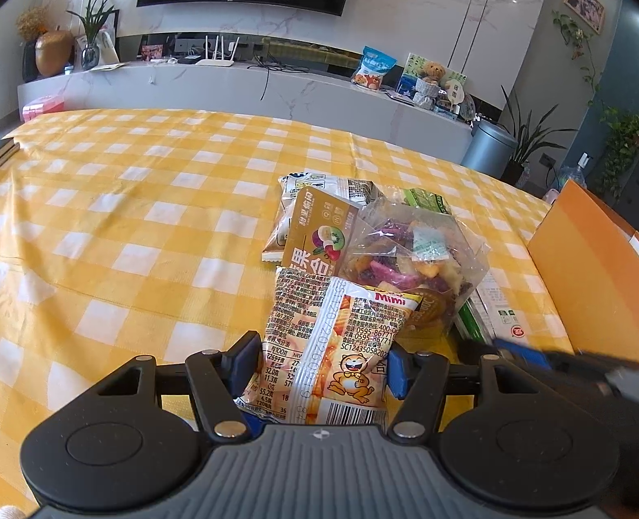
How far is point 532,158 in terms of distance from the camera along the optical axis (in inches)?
67.82

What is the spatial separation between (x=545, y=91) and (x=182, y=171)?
224.6 centimetres

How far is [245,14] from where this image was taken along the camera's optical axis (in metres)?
1.23

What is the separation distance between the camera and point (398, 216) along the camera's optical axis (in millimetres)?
168

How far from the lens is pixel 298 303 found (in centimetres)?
13.5

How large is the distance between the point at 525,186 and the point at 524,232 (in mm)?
1968

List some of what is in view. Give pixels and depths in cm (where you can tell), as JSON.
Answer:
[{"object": "white-and-brown wrapper", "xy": [290, 202]}, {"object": "Mimi snack packet", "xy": [331, 343], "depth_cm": 12.4}]

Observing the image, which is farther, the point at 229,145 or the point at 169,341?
the point at 229,145

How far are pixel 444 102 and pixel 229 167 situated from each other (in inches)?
64.06

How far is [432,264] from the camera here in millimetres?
153

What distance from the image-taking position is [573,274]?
235 mm

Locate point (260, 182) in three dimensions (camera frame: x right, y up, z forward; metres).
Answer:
(-0.057, 0.075, 0.285)

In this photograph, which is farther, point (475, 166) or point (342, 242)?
point (475, 166)

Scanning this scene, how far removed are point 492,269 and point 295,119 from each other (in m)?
1.42

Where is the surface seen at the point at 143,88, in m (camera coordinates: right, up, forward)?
(-0.965, 0.948, 1.264)

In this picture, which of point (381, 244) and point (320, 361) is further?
point (381, 244)

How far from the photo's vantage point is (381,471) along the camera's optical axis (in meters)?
0.05

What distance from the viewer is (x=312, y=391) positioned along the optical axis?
11.6cm
